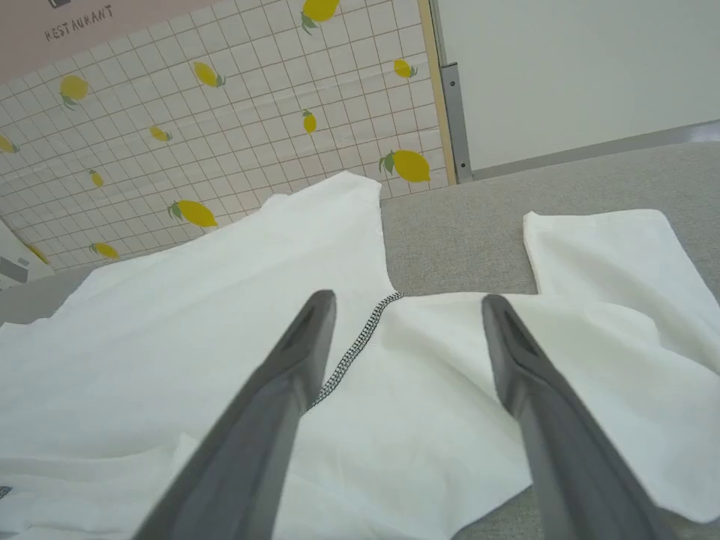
[request] quick q: the surface at (529, 127) farther from cam than the surface at (255, 341)? Yes or no?
[reply] yes
[request] How far would I have to move to get from the surface at (493, 280) to the surface at (255, 341) in a straight line?
[reply] 164 millimetres
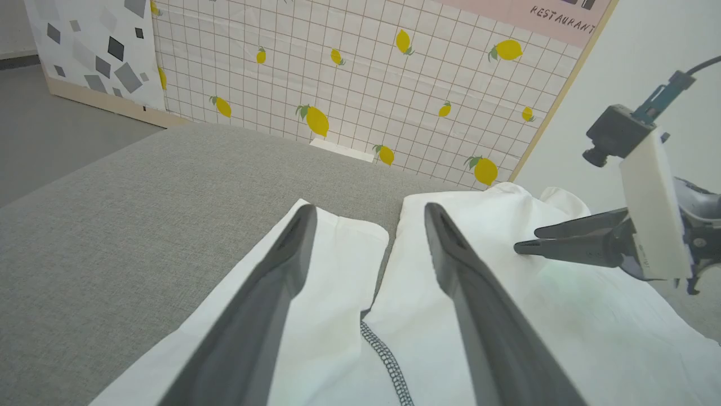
[request] quick q: the surface at (187, 329) farther from cam than the surface at (121, 204)? Yes or no?
[reply] no
[request] How far would I have to move to get from the surface at (108, 189) to the surface at (121, 204) in a straight line?
[reply] 35 millimetres
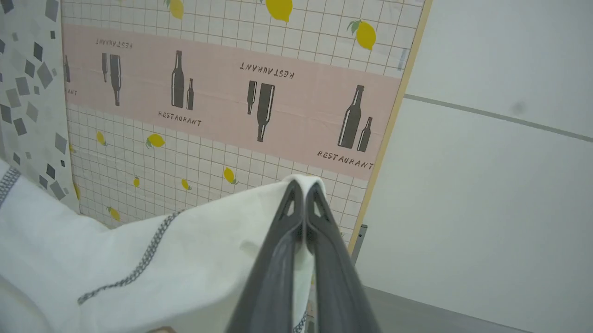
[request] quick q: the surface at (320, 121) farther from cam than the surface at (390, 226)? Yes or no?
[reply] no
[request] How far would I have to move to get from the surface at (207, 152) to the surface at (390, 226) in a straight line?
[reply] 750 millimetres
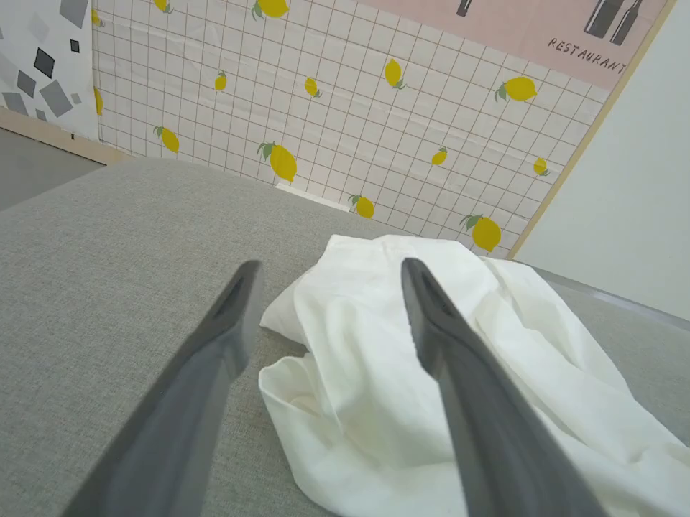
[request] quick q: the surface at (376, 387) farther from cam than the surface at (78, 26)? Yes or no?
[reply] no
[request] How far would I have to move to get from the surface at (574, 207) to the surface at (296, 183) in a straight line?
[reply] 845 millimetres
